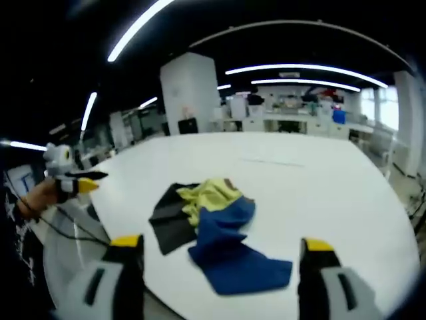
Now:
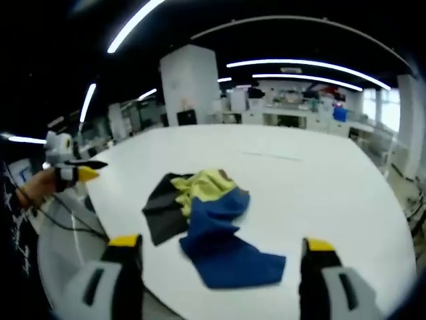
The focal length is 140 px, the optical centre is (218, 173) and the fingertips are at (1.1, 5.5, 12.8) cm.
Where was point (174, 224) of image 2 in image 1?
[182, 233]
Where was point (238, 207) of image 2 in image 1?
[244, 216]
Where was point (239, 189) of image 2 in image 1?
[244, 198]
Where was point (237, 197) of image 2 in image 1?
[243, 206]
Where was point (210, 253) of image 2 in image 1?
[219, 260]
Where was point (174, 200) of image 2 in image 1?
[181, 210]
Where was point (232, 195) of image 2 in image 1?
[238, 204]
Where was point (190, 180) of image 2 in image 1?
[196, 190]
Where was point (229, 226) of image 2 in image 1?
[236, 234]
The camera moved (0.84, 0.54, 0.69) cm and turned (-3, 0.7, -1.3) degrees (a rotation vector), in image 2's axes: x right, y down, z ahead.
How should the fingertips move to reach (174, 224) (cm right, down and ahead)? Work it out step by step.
In image 1: (182, 233)
Lens distortion: small
Without the rotation = (182, 233) rotated by (3, -0.7, 1.3) degrees = (180, 224)
Parallax in x = 180 − 174 = 6 px, too small to triangulate
Depth ≈ 28.4 cm
Right of the camera ≈ -9.8 cm
Down from the camera ≈ 11.4 cm
From the fingertips = (right, down, depth) − fingertips = (-9.8, 11.4, 28.4) − (1.1, 5.5, 12.8) = (-10.9, 5.9, 15.6) cm
Between the fingers? no
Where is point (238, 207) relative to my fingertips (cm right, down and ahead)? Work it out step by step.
In image 1: (244, 216)
Lens distortion: small
Without the rotation = (244, 216) rotated by (3, -0.7, 1.3) degrees = (241, 209)
Parallax in x = 241 − 238 = 3 px, too small to triangulate
Depth ≈ 29.0 cm
Right of the camera ≈ 4.3 cm
Down from the camera ≈ 7.4 cm
From the fingertips = (right, down, depth) − fingertips = (4.3, 7.4, 29.0) − (1.1, 5.5, 12.8) = (3.2, 1.9, 16.2) cm
Between the fingers? no
